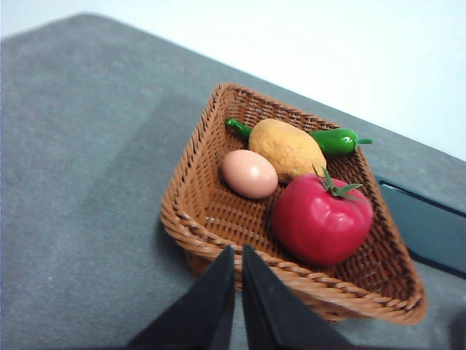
Operator: Measured from the camera, what are the coordinates of the green pepper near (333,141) along x right, y up, z forward? Please use cm.
Robot: [11.5, 4.0, 39.9]
